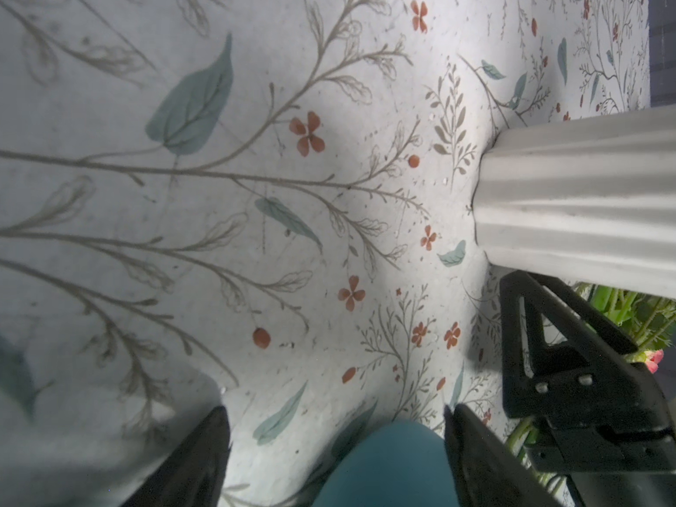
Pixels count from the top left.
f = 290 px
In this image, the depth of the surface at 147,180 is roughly 7.7 cm.
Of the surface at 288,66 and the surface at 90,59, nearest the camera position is the surface at 90,59.
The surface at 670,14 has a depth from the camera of 37.6 cm.
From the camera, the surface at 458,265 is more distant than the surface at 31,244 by 11.0 cm.
